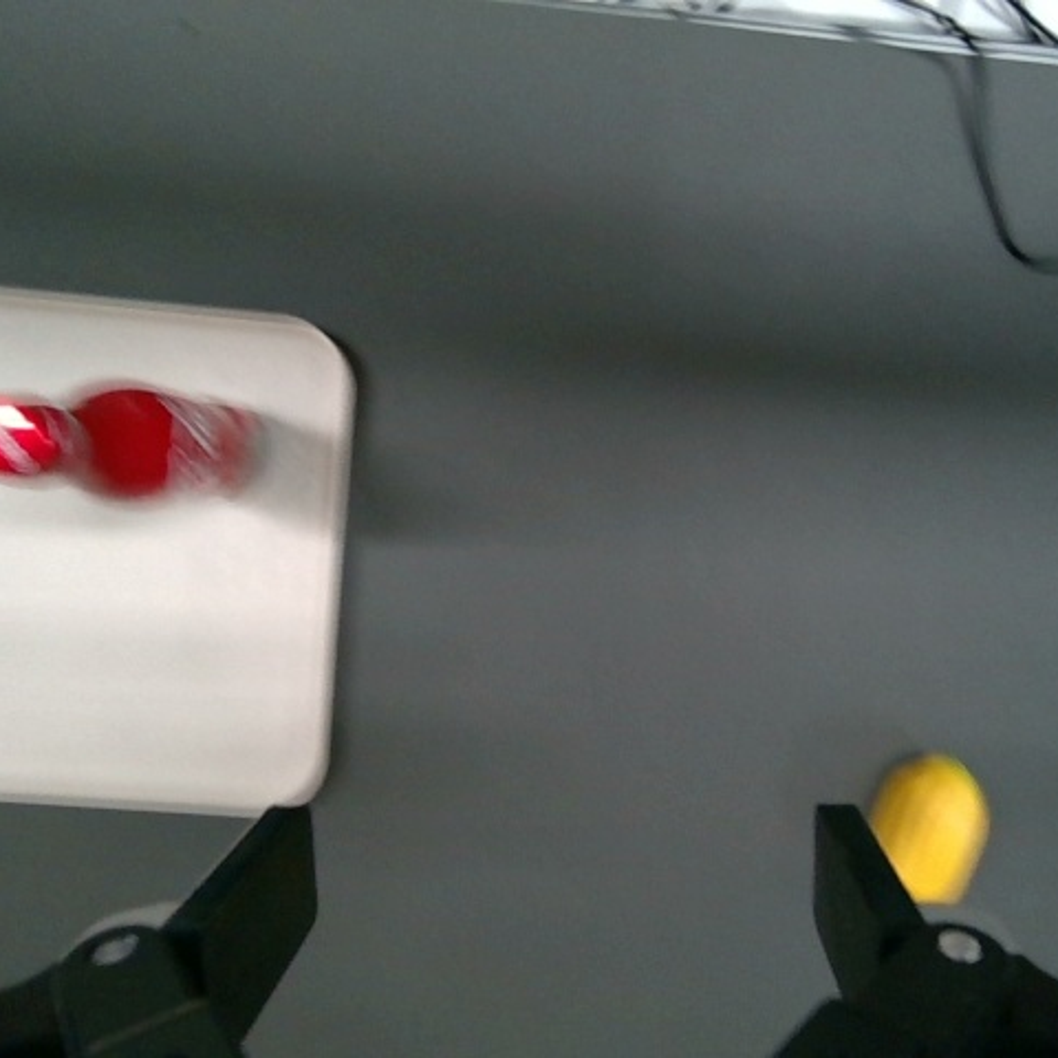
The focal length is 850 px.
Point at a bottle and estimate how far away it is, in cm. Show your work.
Location: (135, 441)
Opposite edges: (109, 389), (109, 494)
Apparent span = 494 - 389 = 105 px
Physical span ~ 4.2 cm
Distance = focal length * physical span / apparent span = 850 * 4.2 / 105 = 34.0 cm
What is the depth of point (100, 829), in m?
0.464
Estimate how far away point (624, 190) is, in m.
0.470
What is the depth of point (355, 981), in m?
0.483
